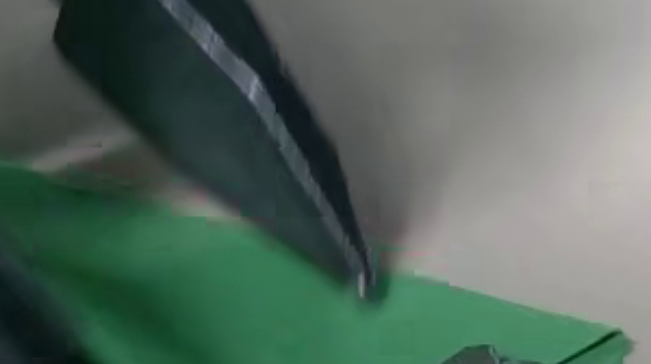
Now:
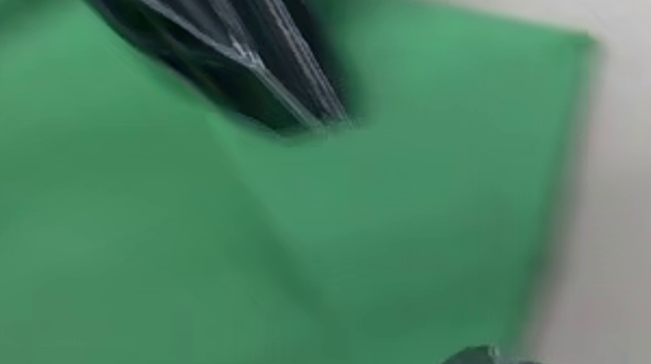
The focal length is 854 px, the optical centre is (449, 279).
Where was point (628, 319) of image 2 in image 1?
out of view
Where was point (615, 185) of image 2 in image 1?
out of view
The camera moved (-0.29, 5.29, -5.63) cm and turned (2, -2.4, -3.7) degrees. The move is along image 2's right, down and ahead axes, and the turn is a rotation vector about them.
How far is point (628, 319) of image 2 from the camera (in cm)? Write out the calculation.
In image 1: out of view, so can't triangulate
Depth ≈ 12.6 cm
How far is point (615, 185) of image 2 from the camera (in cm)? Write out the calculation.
In image 1: out of view, so can't triangulate
Depth ≈ 13.8 cm
